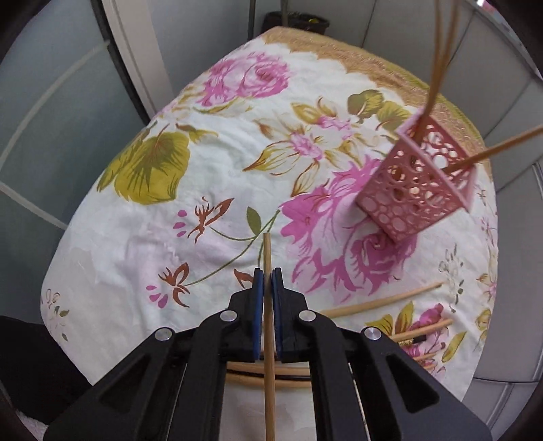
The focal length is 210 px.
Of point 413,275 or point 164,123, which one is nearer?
point 413,275

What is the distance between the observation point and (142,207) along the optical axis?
0.184 m

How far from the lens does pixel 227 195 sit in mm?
195

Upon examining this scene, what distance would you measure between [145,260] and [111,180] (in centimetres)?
11.7

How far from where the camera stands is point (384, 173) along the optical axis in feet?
0.462

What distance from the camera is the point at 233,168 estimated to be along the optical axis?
206 mm

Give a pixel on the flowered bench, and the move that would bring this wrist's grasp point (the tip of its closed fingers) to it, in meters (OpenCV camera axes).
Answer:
(135, 237), offset (-0.128, -0.024, 0.044)

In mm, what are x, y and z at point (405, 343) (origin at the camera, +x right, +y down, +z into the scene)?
(132, 114, 145)

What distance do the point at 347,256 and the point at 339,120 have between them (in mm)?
178

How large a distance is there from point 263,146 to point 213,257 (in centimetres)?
12.9

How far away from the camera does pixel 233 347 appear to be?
0.065 m

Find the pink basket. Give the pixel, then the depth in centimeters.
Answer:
(411, 190), 12.8 centimeters

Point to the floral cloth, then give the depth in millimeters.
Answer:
(217, 162), 208 millimeters

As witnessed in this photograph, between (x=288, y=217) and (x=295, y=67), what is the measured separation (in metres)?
0.276

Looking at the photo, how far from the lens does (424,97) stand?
288 millimetres

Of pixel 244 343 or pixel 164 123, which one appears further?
pixel 164 123

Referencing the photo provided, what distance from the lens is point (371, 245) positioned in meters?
0.181

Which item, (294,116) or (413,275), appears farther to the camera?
(294,116)

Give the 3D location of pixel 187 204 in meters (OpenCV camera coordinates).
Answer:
(-0.077, -0.020, 0.189)

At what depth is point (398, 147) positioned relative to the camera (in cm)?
11.3
